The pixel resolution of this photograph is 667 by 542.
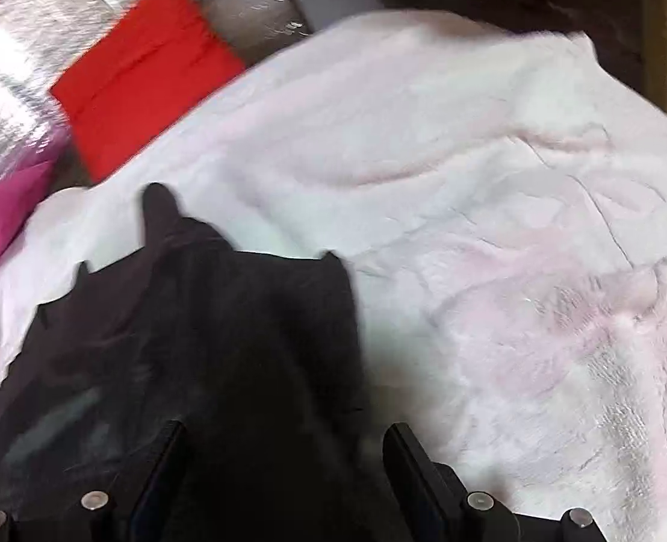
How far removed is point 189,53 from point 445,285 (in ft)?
2.303

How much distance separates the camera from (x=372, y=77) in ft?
1.045

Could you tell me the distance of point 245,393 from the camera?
0.350ft

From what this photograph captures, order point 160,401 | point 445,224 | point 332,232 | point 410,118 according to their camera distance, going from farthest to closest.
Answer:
point 410,118 > point 332,232 > point 445,224 > point 160,401

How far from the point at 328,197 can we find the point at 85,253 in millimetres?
351

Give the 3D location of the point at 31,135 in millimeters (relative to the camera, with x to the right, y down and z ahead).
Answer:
(-765, -403, 687)

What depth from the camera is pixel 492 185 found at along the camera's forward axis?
0.599 ft

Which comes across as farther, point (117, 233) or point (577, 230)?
point (117, 233)

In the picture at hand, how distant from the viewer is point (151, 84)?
601mm

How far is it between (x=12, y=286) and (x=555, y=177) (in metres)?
0.728

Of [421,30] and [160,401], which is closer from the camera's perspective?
[160,401]

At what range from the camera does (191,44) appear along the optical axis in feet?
1.975

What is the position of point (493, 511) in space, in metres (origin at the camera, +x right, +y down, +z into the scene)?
(0.037, 0.049, 0.062)

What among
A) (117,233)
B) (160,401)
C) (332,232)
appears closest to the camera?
(160,401)

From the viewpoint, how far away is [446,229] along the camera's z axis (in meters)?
0.179

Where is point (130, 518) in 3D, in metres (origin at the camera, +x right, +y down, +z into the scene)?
(-0.039, 0.049, 0.053)

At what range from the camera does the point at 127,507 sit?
0.184 feet

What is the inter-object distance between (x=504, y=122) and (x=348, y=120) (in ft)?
0.414

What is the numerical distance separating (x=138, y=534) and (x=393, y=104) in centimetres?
30.3

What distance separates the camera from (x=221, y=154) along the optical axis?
0.339 metres

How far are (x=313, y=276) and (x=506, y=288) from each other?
0.272 feet

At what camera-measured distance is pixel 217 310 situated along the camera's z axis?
0.128m

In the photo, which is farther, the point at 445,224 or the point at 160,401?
the point at 445,224
